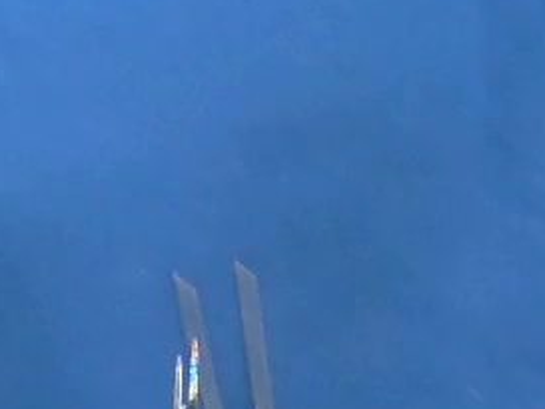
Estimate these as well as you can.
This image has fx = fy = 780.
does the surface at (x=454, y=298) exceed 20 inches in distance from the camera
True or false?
false
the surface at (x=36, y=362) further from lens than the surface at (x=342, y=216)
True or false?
false
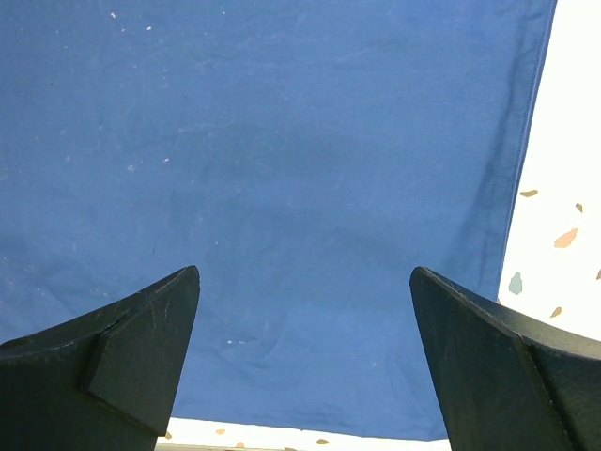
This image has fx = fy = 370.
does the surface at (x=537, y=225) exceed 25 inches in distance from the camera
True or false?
false
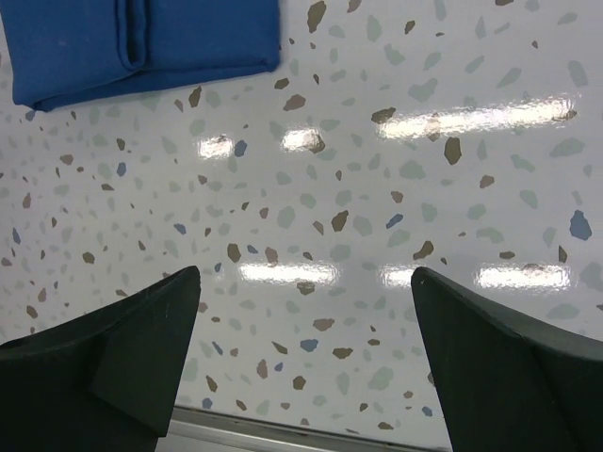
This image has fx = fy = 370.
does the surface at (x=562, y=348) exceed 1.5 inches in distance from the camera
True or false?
true
